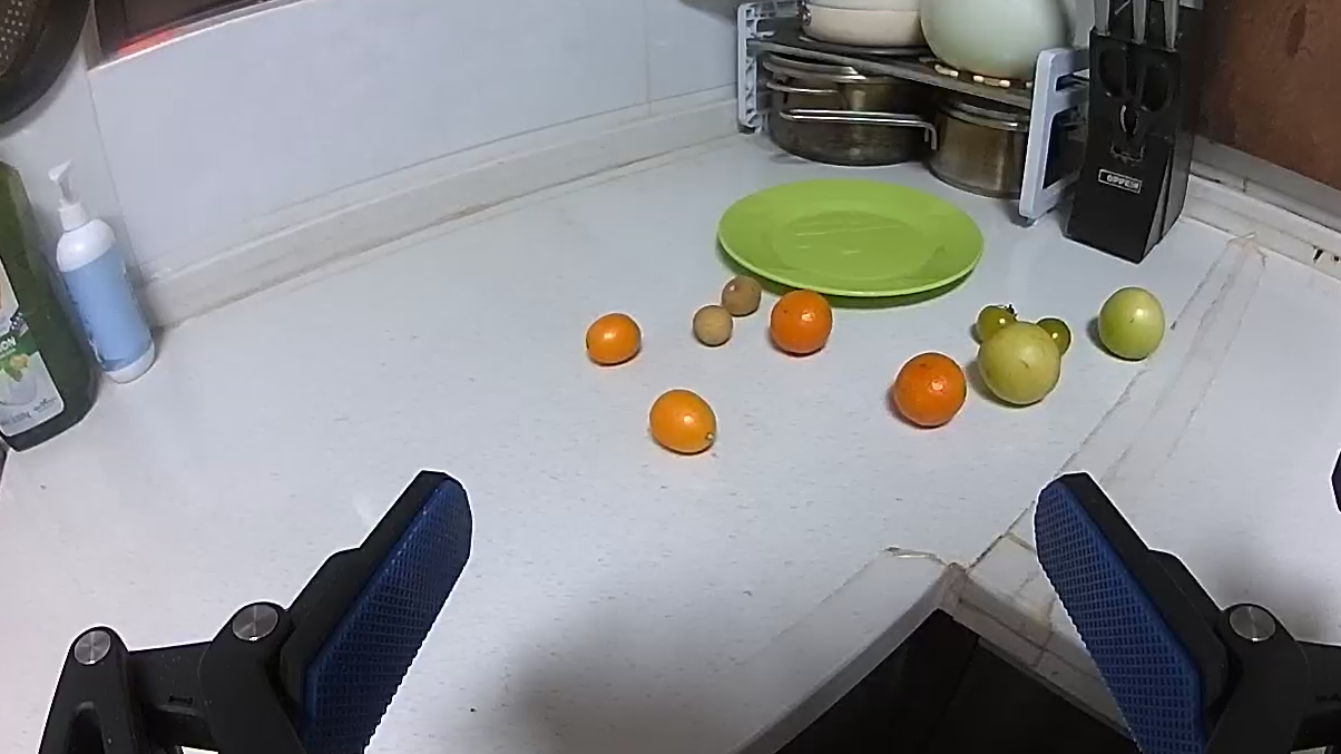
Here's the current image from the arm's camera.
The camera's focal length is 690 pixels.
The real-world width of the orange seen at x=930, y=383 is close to 4 centimetres.
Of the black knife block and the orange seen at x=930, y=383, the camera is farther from the black knife block.
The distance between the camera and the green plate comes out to 59 centimetres.
